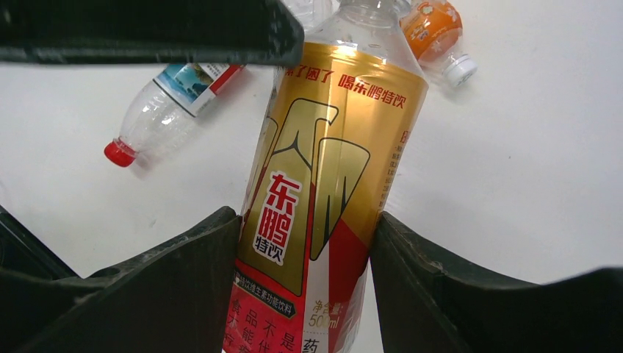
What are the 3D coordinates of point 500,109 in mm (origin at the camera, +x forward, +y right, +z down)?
(346, 211, -72)

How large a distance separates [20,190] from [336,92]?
0.50 m

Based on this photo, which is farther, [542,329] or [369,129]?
[369,129]

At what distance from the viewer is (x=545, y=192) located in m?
0.32

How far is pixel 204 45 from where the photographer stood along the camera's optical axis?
0.08m

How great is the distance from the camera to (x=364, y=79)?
0.11 meters

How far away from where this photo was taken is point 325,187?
111mm

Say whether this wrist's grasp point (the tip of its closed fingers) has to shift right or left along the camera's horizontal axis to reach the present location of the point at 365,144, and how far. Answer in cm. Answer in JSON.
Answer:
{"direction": "right", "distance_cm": 2.2}

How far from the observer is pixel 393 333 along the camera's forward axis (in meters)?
0.10

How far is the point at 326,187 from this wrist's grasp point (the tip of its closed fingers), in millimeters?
42

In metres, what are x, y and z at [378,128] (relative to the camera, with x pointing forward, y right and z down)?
(0.111, 0.025, -0.016)

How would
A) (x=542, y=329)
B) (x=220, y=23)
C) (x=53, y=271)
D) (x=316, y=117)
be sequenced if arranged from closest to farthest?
(x=542, y=329), (x=220, y=23), (x=316, y=117), (x=53, y=271)

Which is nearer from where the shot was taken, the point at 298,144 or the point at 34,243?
the point at 298,144

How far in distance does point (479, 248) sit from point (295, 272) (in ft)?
0.90

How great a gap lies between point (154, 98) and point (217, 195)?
0.418 ft

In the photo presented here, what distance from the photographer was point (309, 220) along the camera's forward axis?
0.11 m

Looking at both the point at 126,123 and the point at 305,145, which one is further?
the point at 126,123

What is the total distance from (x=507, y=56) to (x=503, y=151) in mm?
113

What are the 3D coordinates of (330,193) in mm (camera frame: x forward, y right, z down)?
(111, 8, 6)

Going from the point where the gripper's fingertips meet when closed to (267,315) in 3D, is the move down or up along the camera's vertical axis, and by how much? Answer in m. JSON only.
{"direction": "down", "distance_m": 0.034}

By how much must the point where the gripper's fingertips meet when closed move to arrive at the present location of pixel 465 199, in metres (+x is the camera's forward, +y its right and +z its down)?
(0.182, 0.167, 0.007)

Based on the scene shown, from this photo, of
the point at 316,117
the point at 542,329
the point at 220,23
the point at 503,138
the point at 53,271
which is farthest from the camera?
the point at 53,271

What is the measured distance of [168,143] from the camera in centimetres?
39.8

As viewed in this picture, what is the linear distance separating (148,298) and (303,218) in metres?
0.06

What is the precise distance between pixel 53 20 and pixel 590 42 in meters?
0.47

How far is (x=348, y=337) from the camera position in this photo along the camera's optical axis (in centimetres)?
12.8

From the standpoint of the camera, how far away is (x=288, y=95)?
0.379 feet
